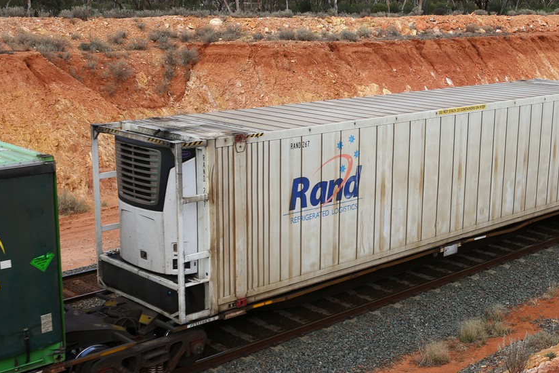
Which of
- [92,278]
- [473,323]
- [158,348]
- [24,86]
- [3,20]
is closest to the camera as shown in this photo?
[158,348]

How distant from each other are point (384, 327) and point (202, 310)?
315 centimetres

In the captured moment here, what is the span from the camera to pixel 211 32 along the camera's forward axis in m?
29.0

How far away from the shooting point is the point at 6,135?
20.9 m

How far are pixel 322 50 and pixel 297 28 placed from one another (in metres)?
3.95

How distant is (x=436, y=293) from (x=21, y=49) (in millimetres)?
16836

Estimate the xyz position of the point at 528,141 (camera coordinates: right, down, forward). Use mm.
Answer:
(4838, -878, 13905)

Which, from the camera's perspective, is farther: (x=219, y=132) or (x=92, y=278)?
(x=92, y=278)

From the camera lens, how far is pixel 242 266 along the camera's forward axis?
9.94 m

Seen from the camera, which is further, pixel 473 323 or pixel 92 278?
pixel 92 278

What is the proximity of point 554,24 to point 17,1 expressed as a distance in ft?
107

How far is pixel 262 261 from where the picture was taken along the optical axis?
1015 centimetres

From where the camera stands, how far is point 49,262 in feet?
27.5

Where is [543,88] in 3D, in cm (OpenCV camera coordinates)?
(582, -216, 1580)

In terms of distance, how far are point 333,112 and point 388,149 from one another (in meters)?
1.19

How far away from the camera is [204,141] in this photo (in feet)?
30.0

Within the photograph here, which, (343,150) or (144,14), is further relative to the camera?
(144,14)

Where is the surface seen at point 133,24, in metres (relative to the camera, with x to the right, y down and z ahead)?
(-5.80, -6.45, 29.81)

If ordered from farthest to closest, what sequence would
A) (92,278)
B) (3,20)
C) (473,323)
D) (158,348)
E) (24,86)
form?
(3,20) > (24,86) > (92,278) > (473,323) > (158,348)

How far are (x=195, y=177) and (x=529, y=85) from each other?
10148 millimetres

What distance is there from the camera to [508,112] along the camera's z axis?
43.7ft

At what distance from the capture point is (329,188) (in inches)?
424

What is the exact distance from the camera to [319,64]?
28.8 metres
